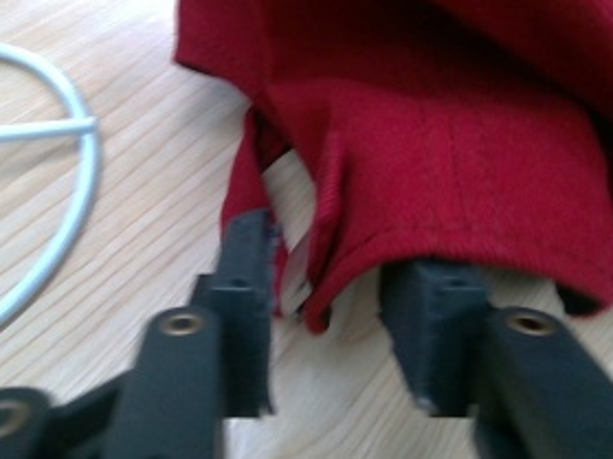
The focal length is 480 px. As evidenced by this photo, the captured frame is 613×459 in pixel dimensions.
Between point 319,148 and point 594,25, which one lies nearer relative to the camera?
point 594,25

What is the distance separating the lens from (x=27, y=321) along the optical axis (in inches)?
5.37

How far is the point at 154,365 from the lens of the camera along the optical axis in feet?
0.201

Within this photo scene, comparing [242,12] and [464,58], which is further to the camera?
[242,12]

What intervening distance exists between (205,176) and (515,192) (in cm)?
10.4

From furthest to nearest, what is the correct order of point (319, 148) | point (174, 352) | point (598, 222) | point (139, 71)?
1. point (139, 71)
2. point (319, 148)
3. point (598, 222)
4. point (174, 352)

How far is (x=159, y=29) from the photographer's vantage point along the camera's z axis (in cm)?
19.1

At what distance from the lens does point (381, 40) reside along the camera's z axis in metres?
0.099

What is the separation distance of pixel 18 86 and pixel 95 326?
0.106 m

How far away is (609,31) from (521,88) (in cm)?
1.8

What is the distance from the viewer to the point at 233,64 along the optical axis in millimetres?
142

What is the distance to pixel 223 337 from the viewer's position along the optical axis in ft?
0.249

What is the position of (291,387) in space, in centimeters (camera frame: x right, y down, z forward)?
(-0.4, 4.3, 12.9)

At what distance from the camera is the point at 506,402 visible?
0.065 meters

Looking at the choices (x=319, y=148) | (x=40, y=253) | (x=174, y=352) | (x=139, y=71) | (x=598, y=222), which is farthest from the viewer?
(x=139, y=71)

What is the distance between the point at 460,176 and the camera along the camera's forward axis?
84 millimetres

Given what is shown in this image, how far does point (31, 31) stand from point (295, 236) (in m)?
0.149

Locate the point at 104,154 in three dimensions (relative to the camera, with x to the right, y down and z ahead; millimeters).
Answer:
(-72, -26, 163)

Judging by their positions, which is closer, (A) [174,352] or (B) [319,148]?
(A) [174,352]

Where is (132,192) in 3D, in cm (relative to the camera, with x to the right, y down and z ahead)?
(-5.9, -1.3, 15.7)

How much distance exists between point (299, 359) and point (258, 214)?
0.050 meters

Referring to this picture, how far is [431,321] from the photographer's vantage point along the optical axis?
0.249 feet

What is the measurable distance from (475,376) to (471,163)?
1.41 inches
